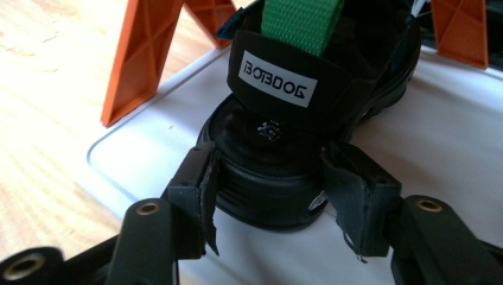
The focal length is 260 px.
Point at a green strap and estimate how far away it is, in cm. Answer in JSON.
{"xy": [299, 20], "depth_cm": 8.6}
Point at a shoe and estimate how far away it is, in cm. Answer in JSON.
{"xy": [362, 83], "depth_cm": 9.5}
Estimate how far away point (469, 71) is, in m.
0.214
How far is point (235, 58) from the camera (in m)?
0.099
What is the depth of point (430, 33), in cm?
22.8
